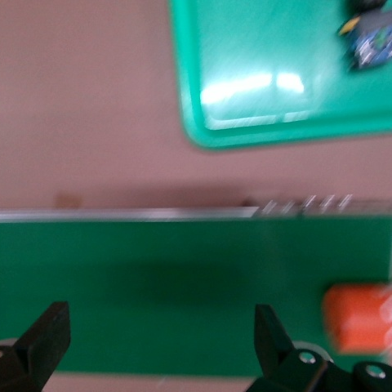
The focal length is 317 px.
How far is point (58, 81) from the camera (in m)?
0.31
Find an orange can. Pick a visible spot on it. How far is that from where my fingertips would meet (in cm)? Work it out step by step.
Where the fingertips would meet: pixel (164, 312), depth ≈ 16.4 cm
Orange can: pixel (384, 318), depth ≈ 23.0 cm
Ahead = object depth - fingertip depth = 23.0 - 16.4 = 6.6 cm
Right of the fingertips ≈ 15.7 cm
Down from the fingertips ≈ 3.0 cm
Straight-line distance = sqrt(ahead^2 + right^2 + down^2) = sqrt(6.6^2 + 15.7^2 + 3.0^2) = 17.3 cm
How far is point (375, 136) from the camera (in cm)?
29.7
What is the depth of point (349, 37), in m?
0.27
